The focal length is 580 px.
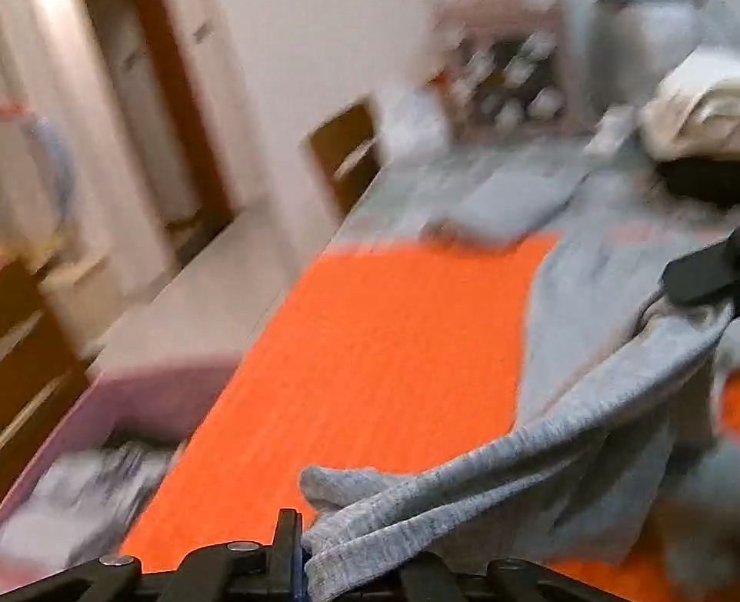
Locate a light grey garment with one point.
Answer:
(551,463)

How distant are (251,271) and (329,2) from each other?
1793 millimetres

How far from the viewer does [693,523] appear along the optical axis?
25.8cm

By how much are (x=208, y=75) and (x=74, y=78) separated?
115.7cm

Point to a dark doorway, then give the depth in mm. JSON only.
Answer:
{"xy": [144, 78], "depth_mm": 3557}

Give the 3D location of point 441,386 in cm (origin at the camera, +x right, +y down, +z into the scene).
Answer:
(6.0, 7.0, 47.4)

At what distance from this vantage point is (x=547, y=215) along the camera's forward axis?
2.459 ft

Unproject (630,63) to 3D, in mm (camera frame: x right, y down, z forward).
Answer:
(504, -469, 966)

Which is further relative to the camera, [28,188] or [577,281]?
[28,188]

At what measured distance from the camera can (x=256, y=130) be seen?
4.956ft

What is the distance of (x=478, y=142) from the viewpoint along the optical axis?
1.167m

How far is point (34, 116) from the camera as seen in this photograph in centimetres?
248.9

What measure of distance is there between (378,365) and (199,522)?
8.51 inches

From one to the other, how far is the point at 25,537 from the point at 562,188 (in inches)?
33.33

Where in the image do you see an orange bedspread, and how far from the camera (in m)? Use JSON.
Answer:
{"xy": [382, 348], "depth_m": 0.546}

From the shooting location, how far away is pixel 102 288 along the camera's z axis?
2.770 m

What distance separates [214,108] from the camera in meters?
3.615

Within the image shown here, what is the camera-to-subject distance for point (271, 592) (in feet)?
0.290

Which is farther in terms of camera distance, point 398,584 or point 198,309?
point 198,309

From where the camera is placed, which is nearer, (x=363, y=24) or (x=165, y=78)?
(x=363, y=24)
